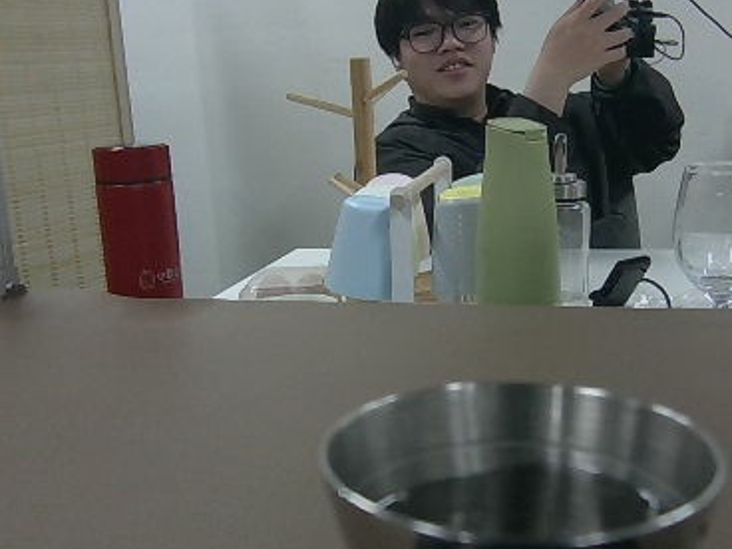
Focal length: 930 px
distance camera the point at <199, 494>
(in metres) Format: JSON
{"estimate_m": 0.42}
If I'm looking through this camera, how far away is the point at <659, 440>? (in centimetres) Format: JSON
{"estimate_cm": 22}
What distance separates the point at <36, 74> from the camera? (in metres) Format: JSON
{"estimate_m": 1.71}
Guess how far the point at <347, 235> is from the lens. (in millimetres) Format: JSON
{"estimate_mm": 834}
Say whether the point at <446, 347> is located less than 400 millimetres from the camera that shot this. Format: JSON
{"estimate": false}
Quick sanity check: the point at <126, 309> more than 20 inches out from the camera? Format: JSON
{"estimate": true}
